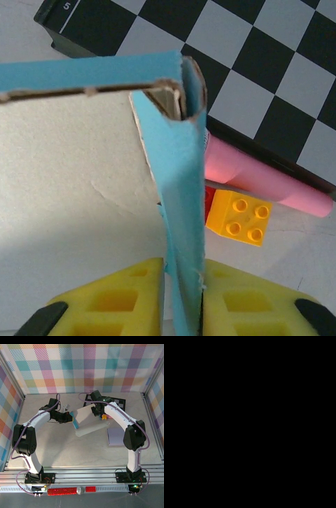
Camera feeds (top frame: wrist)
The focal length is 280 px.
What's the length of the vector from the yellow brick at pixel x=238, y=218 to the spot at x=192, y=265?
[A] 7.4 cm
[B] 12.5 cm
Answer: [B] 12.5 cm
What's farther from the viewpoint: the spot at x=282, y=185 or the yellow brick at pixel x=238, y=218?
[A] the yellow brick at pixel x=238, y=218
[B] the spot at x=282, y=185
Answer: [B] the spot at x=282, y=185
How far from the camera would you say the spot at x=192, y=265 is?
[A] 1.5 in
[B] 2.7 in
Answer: [B] 2.7 in
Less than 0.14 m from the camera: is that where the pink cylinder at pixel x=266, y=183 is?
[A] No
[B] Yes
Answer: [A] No
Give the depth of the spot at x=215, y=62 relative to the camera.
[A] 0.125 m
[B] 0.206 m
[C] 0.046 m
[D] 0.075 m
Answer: [B] 0.206 m
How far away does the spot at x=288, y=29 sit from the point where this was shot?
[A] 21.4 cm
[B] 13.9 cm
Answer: [A] 21.4 cm
